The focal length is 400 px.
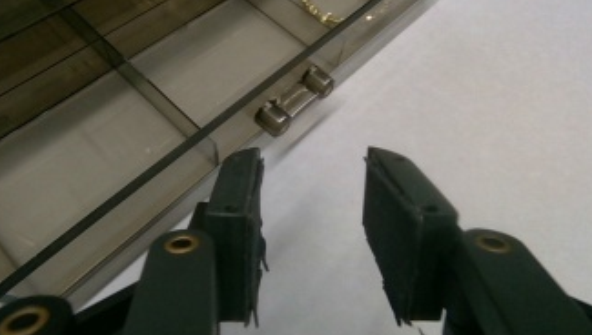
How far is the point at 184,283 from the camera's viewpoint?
2.41 inches

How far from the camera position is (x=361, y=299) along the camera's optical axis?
0.135 m

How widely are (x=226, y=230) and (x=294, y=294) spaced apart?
0.220ft

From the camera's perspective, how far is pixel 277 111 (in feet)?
0.470

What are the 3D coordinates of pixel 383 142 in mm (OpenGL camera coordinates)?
(36, 10, -166)

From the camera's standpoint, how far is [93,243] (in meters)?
0.118

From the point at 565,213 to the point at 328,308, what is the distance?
10.1 cm

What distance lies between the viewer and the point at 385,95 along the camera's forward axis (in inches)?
6.99

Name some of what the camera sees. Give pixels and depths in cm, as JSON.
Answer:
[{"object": "small drawer handle", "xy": [294, 102], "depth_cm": 14.8}]

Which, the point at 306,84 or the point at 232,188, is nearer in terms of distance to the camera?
the point at 232,188

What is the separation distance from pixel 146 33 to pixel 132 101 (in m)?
0.033

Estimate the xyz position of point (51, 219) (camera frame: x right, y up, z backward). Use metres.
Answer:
(-0.086, -0.018, -0.134)

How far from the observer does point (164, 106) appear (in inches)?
6.30

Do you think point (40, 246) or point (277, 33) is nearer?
point (40, 246)

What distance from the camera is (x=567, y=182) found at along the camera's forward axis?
6.52 inches

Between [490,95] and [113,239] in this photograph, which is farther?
[490,95]

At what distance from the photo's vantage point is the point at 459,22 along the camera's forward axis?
0.206 metres

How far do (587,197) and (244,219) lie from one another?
0.504 ft
